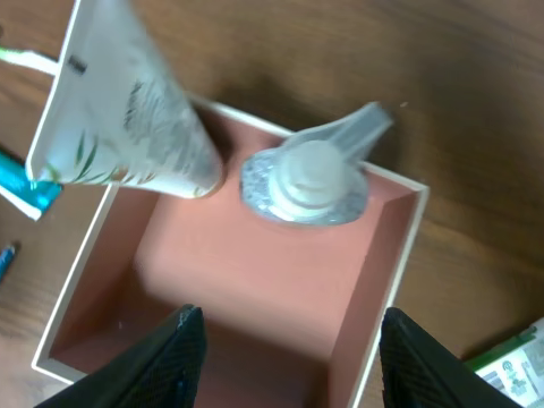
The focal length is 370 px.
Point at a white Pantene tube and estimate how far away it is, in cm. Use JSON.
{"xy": [121, 135], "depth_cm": 15.0}
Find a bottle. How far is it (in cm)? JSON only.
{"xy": [297, 175], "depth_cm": 15.5}
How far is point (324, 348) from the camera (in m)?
0.31
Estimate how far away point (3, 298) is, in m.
0.30
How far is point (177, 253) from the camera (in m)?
0.32
